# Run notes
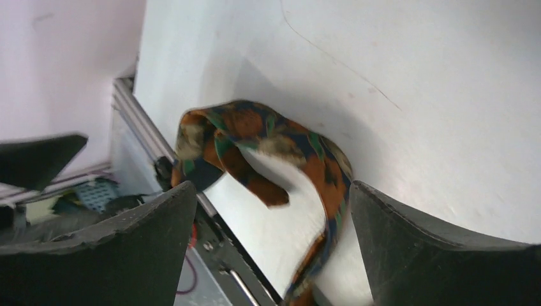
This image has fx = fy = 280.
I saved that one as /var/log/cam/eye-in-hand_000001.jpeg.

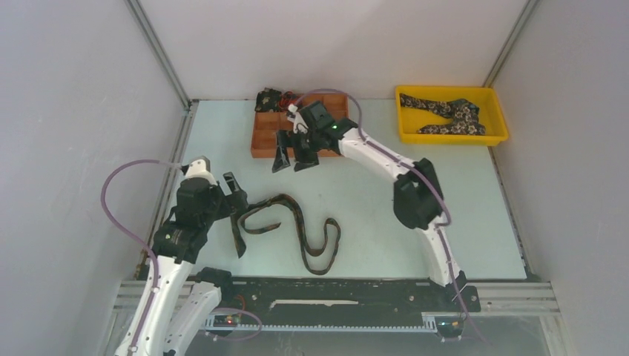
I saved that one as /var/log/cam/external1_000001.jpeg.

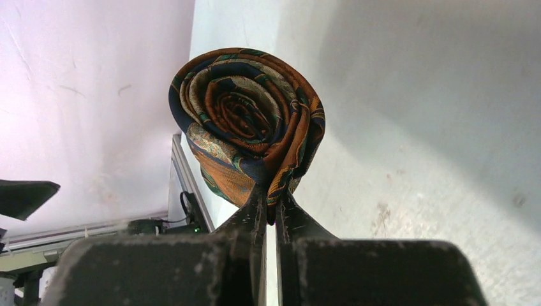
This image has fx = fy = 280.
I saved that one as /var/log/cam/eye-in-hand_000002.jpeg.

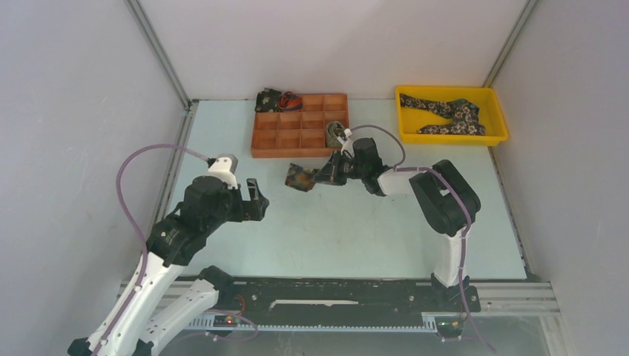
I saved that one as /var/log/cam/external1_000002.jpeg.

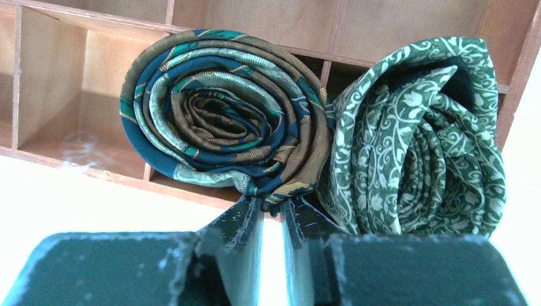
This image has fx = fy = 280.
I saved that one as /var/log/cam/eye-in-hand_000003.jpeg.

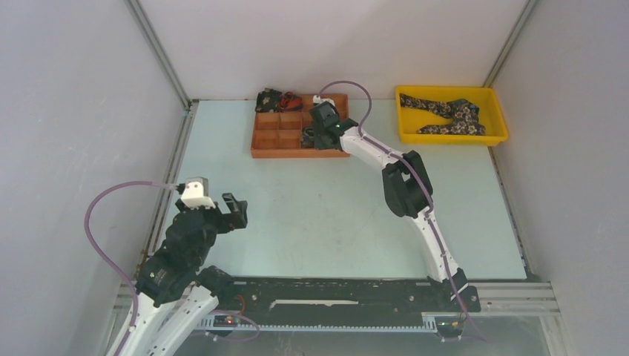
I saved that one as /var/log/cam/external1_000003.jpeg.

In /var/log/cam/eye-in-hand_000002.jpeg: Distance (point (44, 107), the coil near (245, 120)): 61.7 cm
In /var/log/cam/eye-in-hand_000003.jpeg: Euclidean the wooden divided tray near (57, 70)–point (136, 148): 10.8 cm
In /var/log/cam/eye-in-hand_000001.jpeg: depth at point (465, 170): 20.2 cm
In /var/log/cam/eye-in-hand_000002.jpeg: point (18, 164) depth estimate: 59.1 cm
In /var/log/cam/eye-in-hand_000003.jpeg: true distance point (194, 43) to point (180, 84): 1.8 cm
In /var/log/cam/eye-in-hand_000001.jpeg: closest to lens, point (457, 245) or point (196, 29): point (457, 245)
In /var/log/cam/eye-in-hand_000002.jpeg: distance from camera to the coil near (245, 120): 14.1 cm
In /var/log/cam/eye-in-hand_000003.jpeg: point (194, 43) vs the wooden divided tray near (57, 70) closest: point (194, 43)
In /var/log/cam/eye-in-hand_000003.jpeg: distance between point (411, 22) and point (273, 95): 11.0 cm
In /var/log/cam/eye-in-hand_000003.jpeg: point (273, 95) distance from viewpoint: 12.0 cm
